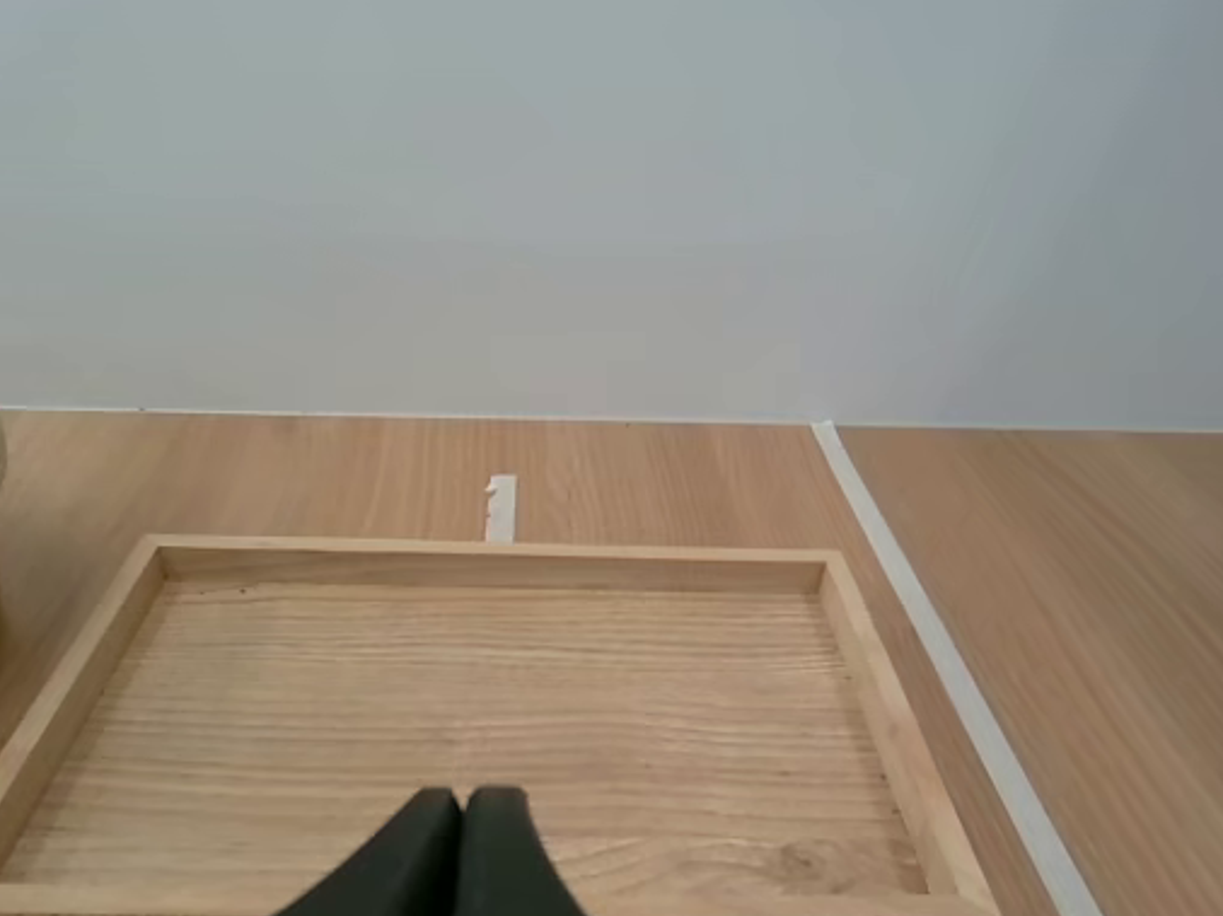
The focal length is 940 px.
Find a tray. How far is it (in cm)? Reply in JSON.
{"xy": [694, 709], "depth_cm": 30.3}
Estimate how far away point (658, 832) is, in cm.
26.3
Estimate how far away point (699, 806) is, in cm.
27.0
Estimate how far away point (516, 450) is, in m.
0.457
